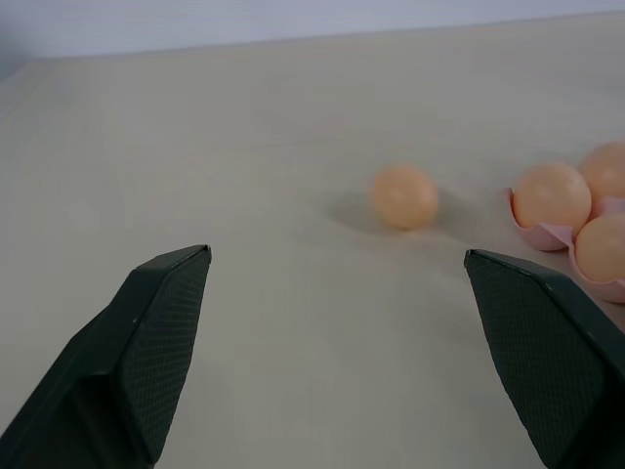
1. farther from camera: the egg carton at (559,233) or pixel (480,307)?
the egg carton at (559,233)
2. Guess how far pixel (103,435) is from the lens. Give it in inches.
about 2.3 in
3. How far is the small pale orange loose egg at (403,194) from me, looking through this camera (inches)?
about 9.4 in
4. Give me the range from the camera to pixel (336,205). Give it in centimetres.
about 27.4 cm
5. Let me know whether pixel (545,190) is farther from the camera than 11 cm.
yep
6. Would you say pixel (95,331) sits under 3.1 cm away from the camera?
nope
